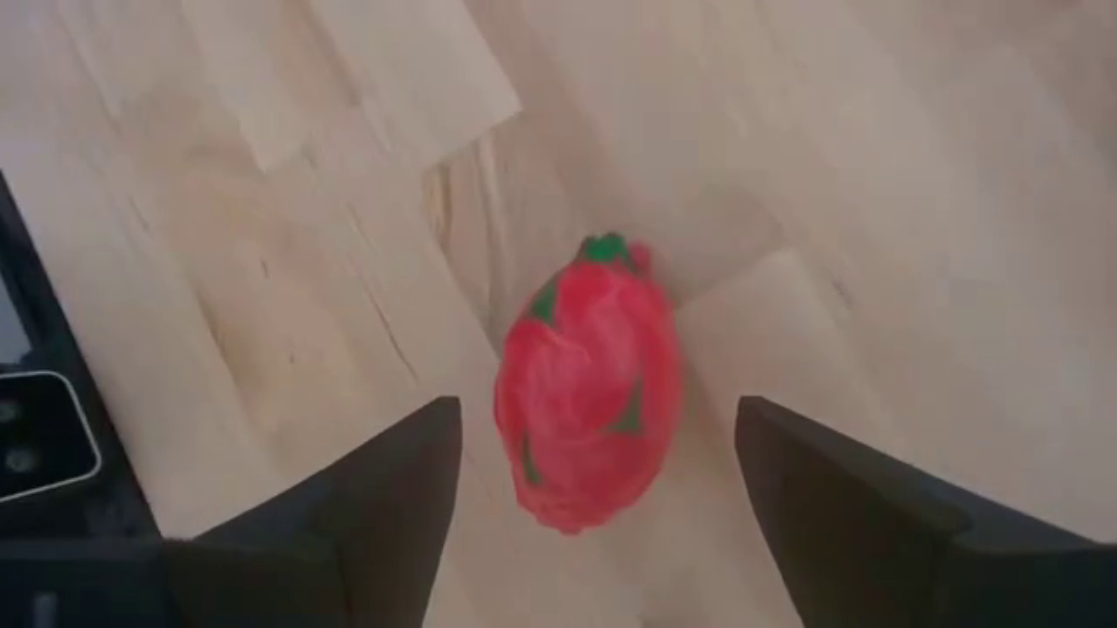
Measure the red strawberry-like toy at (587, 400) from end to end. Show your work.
Actual size ≈ 7.0 cm
Edges: (587, 239), (587, 525)
Apparent size = 525 − 239 = 286 px
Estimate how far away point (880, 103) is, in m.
0.16
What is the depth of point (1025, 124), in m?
0.15
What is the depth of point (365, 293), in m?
0.19
